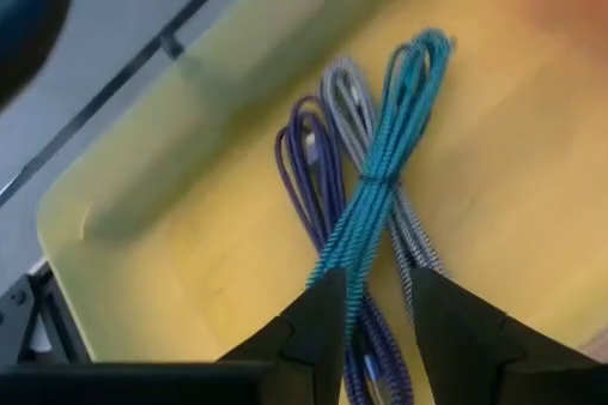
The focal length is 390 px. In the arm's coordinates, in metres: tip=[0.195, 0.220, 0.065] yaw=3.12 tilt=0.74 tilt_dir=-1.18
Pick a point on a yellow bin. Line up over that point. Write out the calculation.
Yellow bin: pixel (546, 180)
Spot straight below the gripper: (424, 309)
Offset right in the picture: about 0.058 m
Offset up in the picture: about 0.054 m
Picture right, in the arm's axes = (cos(yaw), sin(yaw)) = (cos(3.12), sin(3.12)) = (-1.000, 0.022)
Picture up, in the arm's axes = (-sin(yaw), cos(yaw)) = (-0.022, -1.000)
Move = offset right * picture right + offset up * picture up = 0.058 * (-1.000, 0.022) + 0.054 * (-0.022, -1.000) = (-0.059, -0.053) m
New position = tip + move = (0.195, 0.220) + (-0.059, -0.053) = (0.136, 0.167) m
Length of the move = sqrt((-0.059)^2 + (-0.053)^2) = 0.079 m
Already lined up (within 0.02 m)? 0.079 >= 0.02, so no
